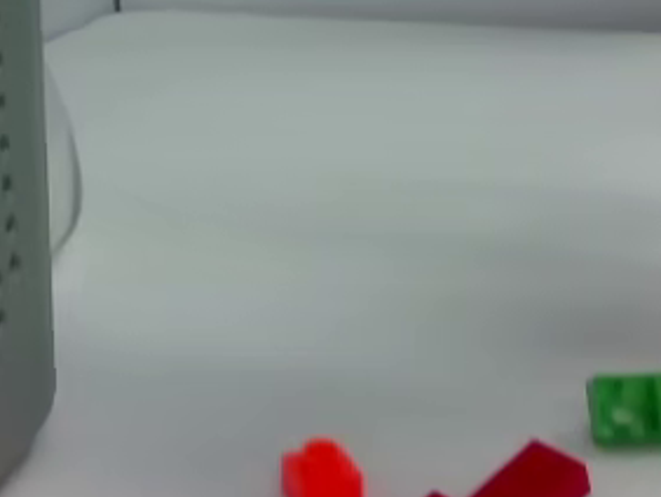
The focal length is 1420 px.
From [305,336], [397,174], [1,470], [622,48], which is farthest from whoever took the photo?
[622,48]

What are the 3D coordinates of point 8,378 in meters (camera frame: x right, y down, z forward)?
(-0.077, 0.032, 0.340)

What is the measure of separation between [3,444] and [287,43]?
0.480 metres

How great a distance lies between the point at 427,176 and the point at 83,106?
0.196 meters

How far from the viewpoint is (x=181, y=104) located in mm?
686

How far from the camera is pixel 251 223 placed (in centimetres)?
53.2

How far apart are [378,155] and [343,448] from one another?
242 mm

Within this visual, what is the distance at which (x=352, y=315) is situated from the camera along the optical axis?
17.94 inches

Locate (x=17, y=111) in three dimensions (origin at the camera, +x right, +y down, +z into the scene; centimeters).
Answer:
(-7.4, -3.2, 33.1)

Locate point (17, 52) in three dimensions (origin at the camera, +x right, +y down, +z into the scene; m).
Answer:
(-0.073, -0.046, 0.327)

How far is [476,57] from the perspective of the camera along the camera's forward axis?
2.470 feet

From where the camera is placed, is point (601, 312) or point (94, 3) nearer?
point (601, 312)

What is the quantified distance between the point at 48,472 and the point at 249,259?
151mm

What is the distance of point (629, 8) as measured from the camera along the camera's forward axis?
2.668ft

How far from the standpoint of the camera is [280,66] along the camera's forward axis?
2.456 feet

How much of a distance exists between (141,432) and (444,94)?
13.43 inches

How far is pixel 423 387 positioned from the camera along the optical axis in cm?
41.1

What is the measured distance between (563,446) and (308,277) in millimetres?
129

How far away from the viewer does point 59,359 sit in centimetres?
42.8

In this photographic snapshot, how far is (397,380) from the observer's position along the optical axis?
415mm

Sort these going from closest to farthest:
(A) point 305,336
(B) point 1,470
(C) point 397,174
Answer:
(B) point 1,470, (A) point 305,336, (C) point 397,174

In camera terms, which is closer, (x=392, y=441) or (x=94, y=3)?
(x=392, y=441)

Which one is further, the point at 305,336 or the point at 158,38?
the point at 158,38
